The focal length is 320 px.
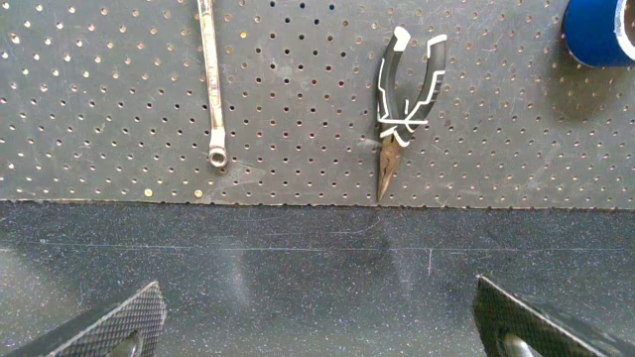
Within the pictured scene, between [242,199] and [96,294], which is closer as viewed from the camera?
[96,294]

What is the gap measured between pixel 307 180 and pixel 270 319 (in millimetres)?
147

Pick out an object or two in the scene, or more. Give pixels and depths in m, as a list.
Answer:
- pliers (390, 75): 0.296 m
- tape roll (600, 30): 0.268 m

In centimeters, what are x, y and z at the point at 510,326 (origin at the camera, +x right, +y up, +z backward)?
(4.7, -3.4, -7.4)

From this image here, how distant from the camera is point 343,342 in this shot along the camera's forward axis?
23.1 centimetres

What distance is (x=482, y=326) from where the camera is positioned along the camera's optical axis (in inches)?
3.48

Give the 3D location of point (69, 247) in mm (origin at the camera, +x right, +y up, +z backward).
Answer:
(-217, -61, -286)

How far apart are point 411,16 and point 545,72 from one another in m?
0.147

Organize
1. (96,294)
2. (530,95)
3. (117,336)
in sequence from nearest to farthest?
(117,336), (96,294), (530,95)

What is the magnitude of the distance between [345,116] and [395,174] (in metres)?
0.084

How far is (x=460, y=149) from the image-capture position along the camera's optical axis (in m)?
0.337

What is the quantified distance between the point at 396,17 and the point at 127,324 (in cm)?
29.8

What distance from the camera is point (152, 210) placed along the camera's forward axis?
33.3cm

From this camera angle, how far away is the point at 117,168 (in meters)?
0.325

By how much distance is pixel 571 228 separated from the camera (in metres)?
0.352

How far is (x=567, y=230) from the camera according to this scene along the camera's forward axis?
1.143 feet

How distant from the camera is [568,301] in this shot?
0.270m

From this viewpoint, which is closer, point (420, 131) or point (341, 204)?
point (420, 131)
